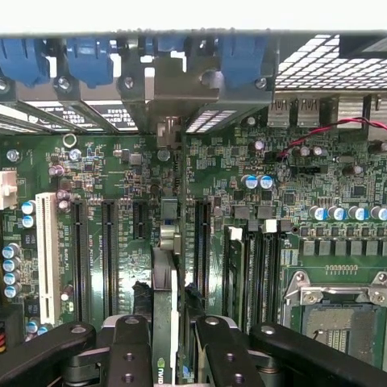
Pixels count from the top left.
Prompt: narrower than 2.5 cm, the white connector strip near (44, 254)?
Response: Yes

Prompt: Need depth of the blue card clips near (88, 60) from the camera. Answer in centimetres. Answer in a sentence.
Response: Along the camera's viewing axis, the blue card clips near (88, 60) is 8.7 cm out.

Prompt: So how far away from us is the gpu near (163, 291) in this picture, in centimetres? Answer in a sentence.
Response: The gpu near (163, 291) appears at a camera distance of 13.4 cm.

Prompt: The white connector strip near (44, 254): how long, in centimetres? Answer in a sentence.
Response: Measured along its longest side, the white connector strip near (44, 254) is about 8.6 cm.

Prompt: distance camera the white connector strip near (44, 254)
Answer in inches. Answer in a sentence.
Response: The white connector strip near (44, 254) has a depth from the camera of 8.1 in.

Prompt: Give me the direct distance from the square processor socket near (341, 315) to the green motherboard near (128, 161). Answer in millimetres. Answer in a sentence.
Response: Taking depth into account, the square processor socket near (341, 315) and the green motherboard near (128, 161) are 179 mm apart.

